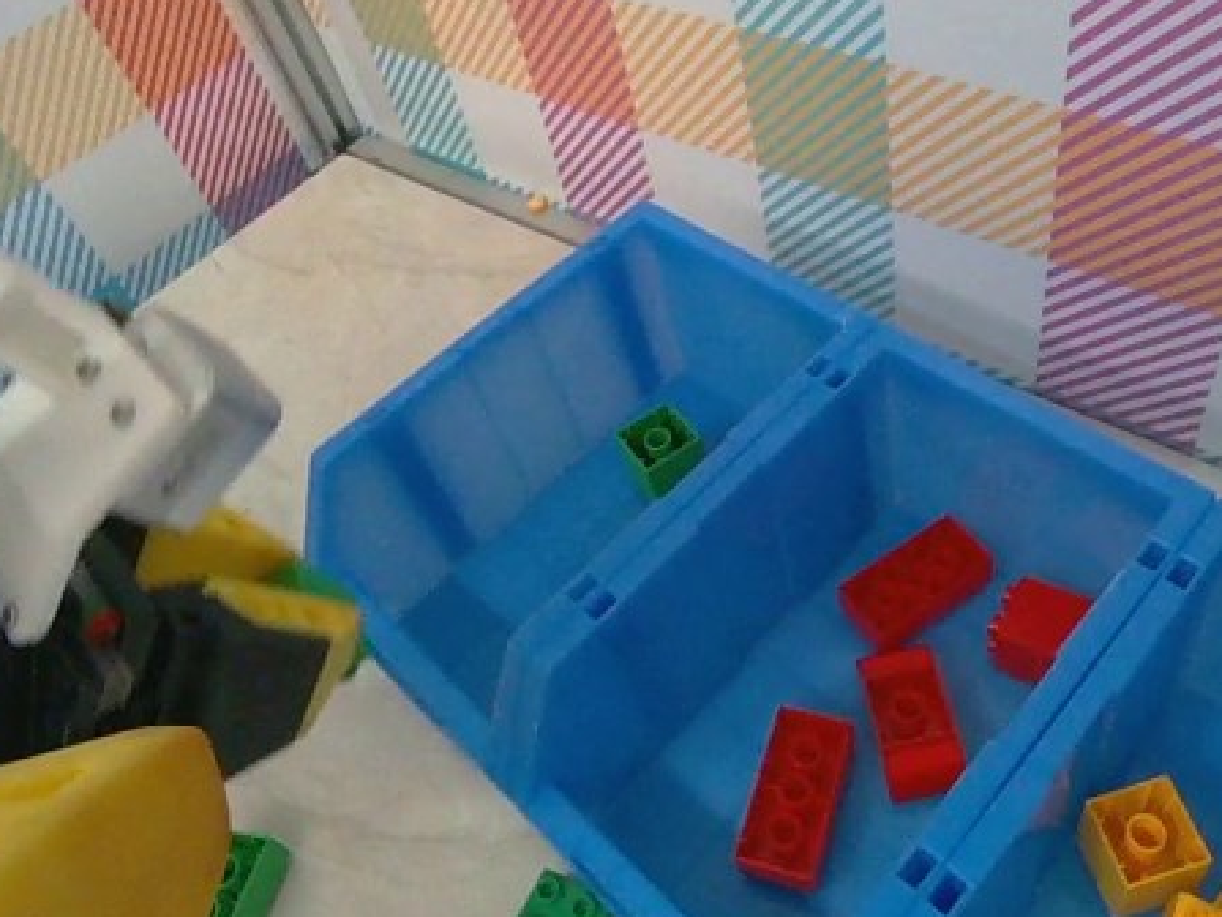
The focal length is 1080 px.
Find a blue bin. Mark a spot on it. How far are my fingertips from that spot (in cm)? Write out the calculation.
Where the fingertips would meet: pixel (751, 784), depth ~ 9.3 cm
Blue bin: pixel (642, 705), depth ~ 43.4 cm
Forward = object depth - fingertip depth = 43.4 - 9.3 = 34.1 cm
Right of the fingertips ~ -3.9 cm
Down from the fingertips ~ 9.7 cm
Distance = sqrt(forward**2 + right**2 + down**2) = sqrt(34.1**2 + (-3.9)**2 + 9.7**2) = 35.7 cm
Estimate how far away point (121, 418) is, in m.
0.248
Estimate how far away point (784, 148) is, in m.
0.585
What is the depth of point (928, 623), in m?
0.476
